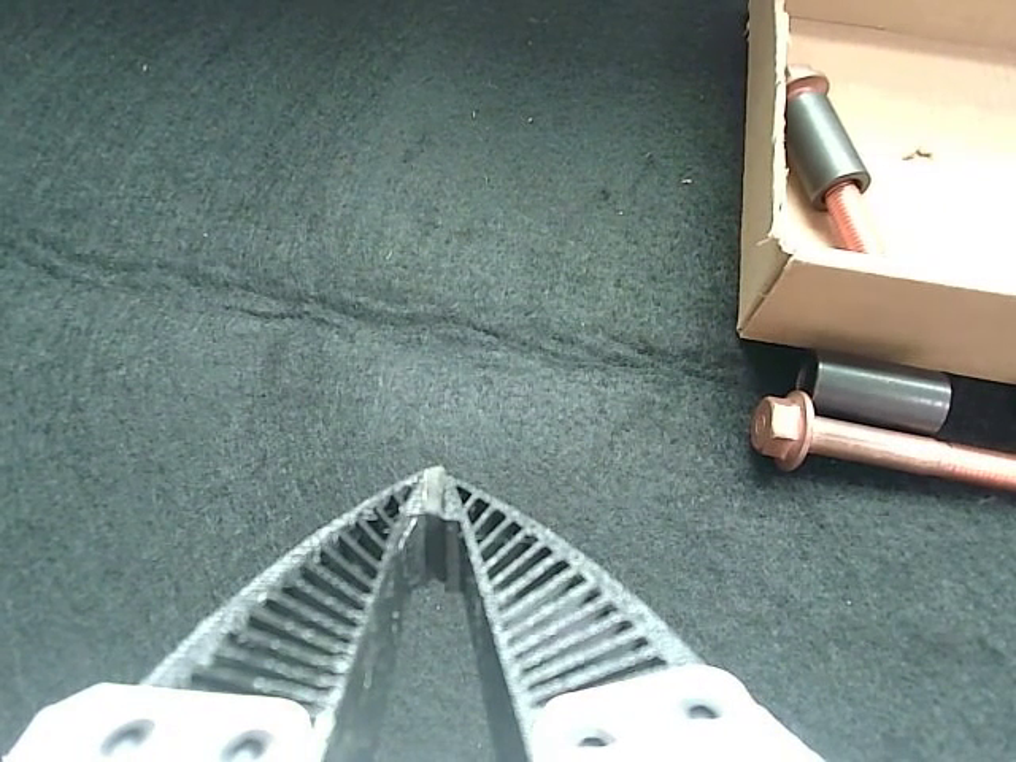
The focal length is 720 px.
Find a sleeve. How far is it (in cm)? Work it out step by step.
Pixel: (881, 396)
Opposite edges: (869, 424), (879, 364)
Size in pixels = √((879 − 869)² + (424 − 364)²) = 61 px
Physical size ≈ 1.5 cm
Distance from the camera = focal length × physical size ÷ size in pixels = 720 × 1.5 ÷ 61 = 17.7 cm
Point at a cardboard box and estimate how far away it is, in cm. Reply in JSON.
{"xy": [889, 304], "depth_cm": 17.3}
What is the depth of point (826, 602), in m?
0.17
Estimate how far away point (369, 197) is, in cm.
20.6
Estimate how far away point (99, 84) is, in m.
0.22
